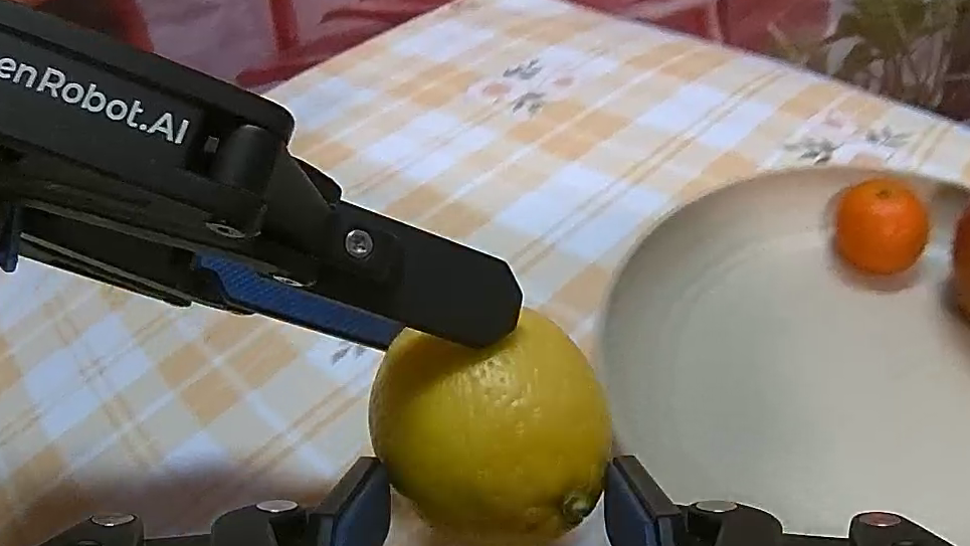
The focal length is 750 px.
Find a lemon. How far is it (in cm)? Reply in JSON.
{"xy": [495, 438], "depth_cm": 13.3}
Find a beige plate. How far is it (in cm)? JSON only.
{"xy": [791, 384], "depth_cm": 23.2}
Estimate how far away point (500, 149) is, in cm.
37.9
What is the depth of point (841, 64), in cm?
72.3
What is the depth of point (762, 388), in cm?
23.3
